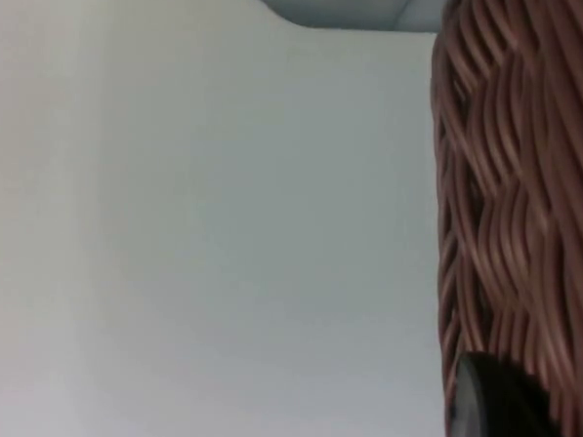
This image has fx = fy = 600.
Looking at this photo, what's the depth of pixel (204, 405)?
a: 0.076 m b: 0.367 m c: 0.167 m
b
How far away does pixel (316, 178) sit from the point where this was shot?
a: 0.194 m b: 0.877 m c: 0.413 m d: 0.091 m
c
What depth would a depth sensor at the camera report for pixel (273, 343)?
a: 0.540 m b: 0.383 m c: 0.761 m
b
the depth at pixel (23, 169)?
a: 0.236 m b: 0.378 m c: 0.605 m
b
